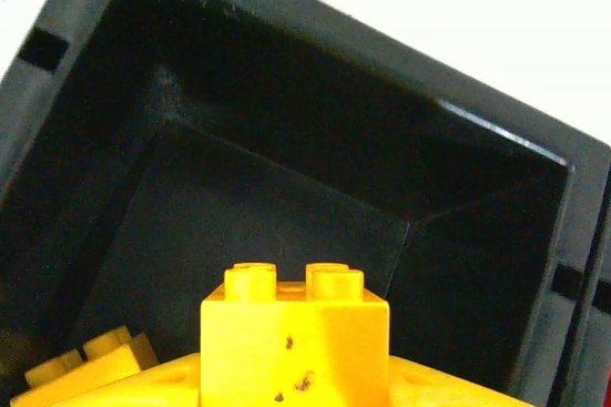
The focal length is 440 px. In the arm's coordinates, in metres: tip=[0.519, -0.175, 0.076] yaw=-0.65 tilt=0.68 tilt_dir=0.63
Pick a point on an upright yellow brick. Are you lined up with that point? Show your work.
Upright yellow brick: pixel (294, 357)
Going straight down, the gripper lands at: (294, 379)
Error right in the image ≈ -0.005 m
Error up in the image ≈ 0.008 m
Image right, in the arm's axes = (cos(yaw), sin(yaw)) = (cos(-0.65), sin(-0.65)) = (0.796, -0.605)
Image up, in the arm's axes = (-sin(yaw), cos(yaw)) = (0.605, 0.796)
Move = error right × image right + error up × image up = -0.005 × (0.796, -0.605) + 0.008 × (0.605, 0.796) = (0.001, 0.009) m
New position = tip + move = (0.519, -0.175) + (0.001, 0.009) = (0.520, -0.166) m
Distance to move = √(0.001² + 0.009²) = 0.009 m
Lined up (within 0.02 m)? 0.009 < 0.02, so yes
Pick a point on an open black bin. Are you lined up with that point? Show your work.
Open black bin: pixel (302, 37)
Going straight down, the gripper lands at: (294, 379)
Error right in the image ≈ -0.002 m
Error up in the image ≈ 0.072 m
Image right, in the arm's axes = (cos(yaw), sin(yaw)) = (cos(-0.65), sin(-0.65)) = (0.796, -0.605)
Image up, in the arm's axes = (-sin(yaw), cos(yaw)) = (0.605, 0.796)
Move = error right × image right + error up × image up = -0.002 × (0.796, -0.605) + 0.072 × (0.605, 0.796) = (0.042, 0.059) m
New position = tip + move = (0.519, -0.175) + (0.042, 0.059) = (0.561, -0.116) m
Distance to move = √(0.042² + 0.059²) = 0.072 m
Lined up (within 0.02 m)? 0.072 ≥ 0.02, so no
